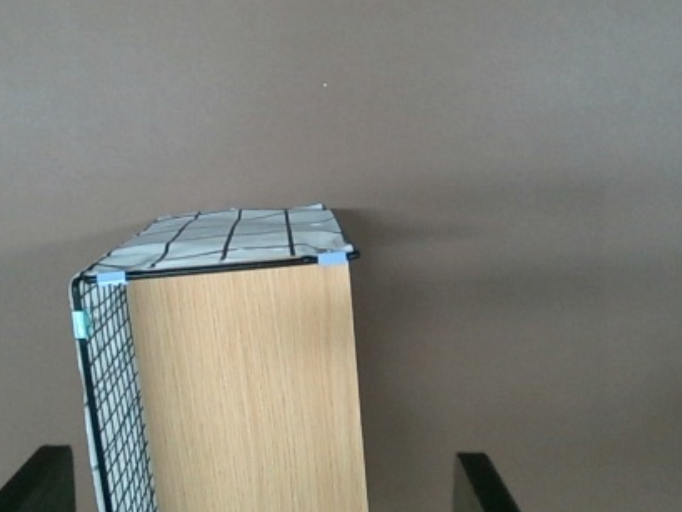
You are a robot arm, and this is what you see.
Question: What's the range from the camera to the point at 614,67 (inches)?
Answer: 22.7 in.

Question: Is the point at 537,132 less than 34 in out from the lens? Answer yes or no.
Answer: Yes.

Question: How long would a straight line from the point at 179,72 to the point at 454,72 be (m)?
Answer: 0.238 m.

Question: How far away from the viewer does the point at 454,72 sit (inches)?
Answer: 22.3 in.

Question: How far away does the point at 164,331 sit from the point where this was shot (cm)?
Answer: 39.7 cm.

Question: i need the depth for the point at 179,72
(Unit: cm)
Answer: 54.5 cm.

